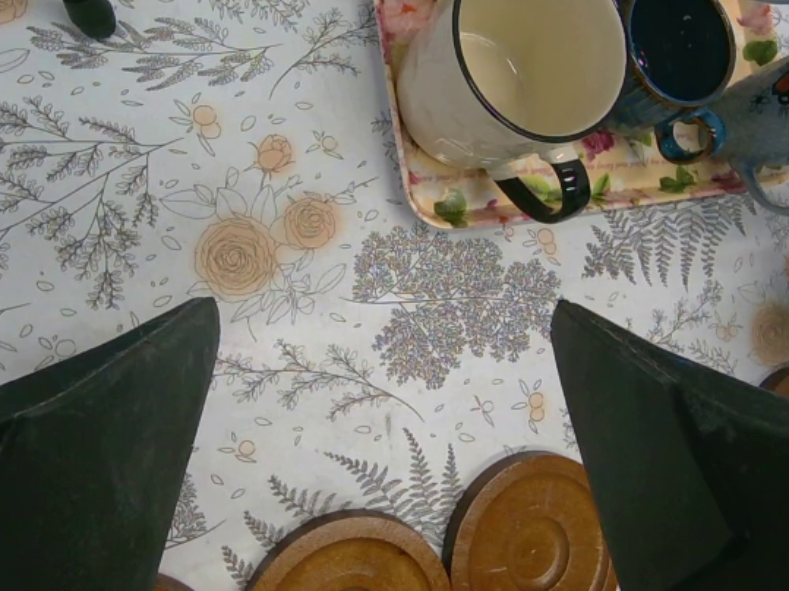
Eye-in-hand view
Which vertical line of a 3x3 composition grid lies closer to the shiny black curved handle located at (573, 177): left or right?
A) right
B) left
A
If the gripper is at the image centre, which way, right or left, must it move in the image to get away from the shiny black curved handle?
A) left
B) right
A
